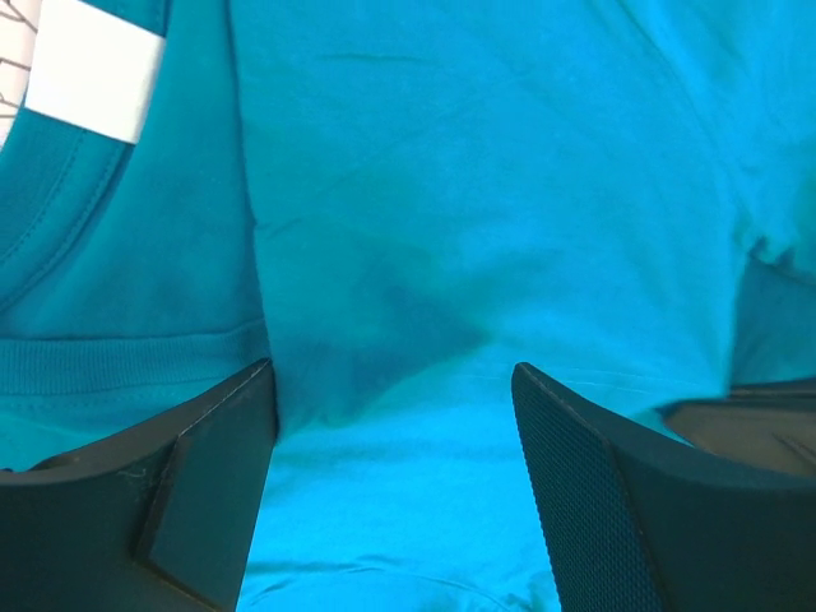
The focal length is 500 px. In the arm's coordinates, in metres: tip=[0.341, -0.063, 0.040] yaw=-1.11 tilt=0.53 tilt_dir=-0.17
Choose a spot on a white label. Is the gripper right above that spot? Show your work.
White label: pixel (94, 66)
Going straight down, the gripper lands at: (374, 339)
Gap right in the picture: about -0.064 m
Gap up in the picture: about 0.082 m
Picture right, in the arm's axes = (cos(yaw), sin(yaw)) = (cos(-1.11), sin(-1.11)) = (0.445, -0.896)
Picture up, in the arm's axes = (-sin(yaw), cos(yaw)) = (0.896, 0.445)
Move = gap right * picture right + gap up * picture up = -0.064 * (0.445, -0.896) + 0.082 * (0.896, 0.445) = (0.045, 0.094) m
Goal = tip + move = (0.341, -0.063) + (0.045, 0.094) = (0.386, 0.031) m
Distance to move = sqrt(0.045^2 + 0.094^2) = 0.104 m
Lined up (within 0.02 m)? 0.104 >= 0.02, so no
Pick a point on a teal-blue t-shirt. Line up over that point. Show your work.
Teal-blue t-shirt: pixel (403, 203)
Going straight down, the gripper lands at: (374, 339)
Gap right in the picture: about 0.011 m
Gap up in the picture: about 0.044 m
Picture right, in the arm's axes = (cos(yaw), sin(yaw)) = (cos(-1.11), sin(-1.11)) = (0.445, -0.896)
Picture up, in the arm's axes = (-sin(yaw), cos(yaw)) = (0.896, 0.445)
Move = gap right * picture right + gap up * picture up = 0.011 * (0.445, -0.896) + 0.044 * (0.896, 0.445) = (0.044, 0.010) m
Goal = tip + move = (0.341, -0.063) + (0.044, 0.010) = (0.385, -0.053) m
Distance to move = sqrt(0.044^2 + 0.010^2) = 0.045 m
Lined up before the move (within 0.02 m)? 0.045 >= 0.02, so no
